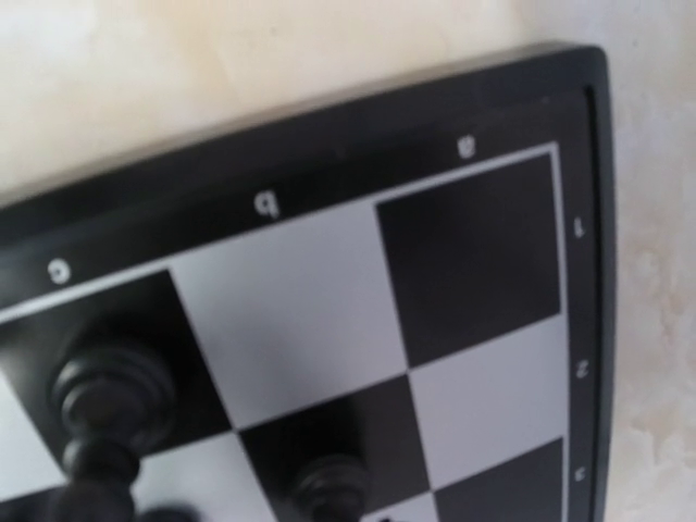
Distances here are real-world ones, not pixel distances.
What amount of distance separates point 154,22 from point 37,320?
49mm

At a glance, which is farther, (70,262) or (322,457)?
(322,457)

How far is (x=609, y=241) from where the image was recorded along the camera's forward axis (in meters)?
0.098

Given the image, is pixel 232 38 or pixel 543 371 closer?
pixel 232 38

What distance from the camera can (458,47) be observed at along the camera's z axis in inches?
3.69

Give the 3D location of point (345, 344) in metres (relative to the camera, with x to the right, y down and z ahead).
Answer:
(0.000, 0.014, 0.091)

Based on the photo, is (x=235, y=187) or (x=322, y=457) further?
(x=322, y=457)

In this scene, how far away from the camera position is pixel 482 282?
0.093 meters

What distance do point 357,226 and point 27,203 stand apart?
0.158 feet

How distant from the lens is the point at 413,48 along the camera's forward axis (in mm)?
92

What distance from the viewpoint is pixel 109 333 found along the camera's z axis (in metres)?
0.080

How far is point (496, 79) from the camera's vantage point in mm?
81

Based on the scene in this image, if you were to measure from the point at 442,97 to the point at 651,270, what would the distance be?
0.080 metres

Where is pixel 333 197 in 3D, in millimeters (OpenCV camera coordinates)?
(-1, -9, 81)

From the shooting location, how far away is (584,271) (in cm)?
9.8

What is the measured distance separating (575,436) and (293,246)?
0.079 m

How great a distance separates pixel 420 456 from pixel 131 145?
0.255 feet

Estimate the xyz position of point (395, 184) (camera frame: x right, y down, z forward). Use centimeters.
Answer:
(0.8, -1.2, 8.3)

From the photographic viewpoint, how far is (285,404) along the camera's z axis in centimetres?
9.2

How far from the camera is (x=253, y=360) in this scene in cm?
8.8

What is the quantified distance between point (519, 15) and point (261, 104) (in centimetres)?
5.0
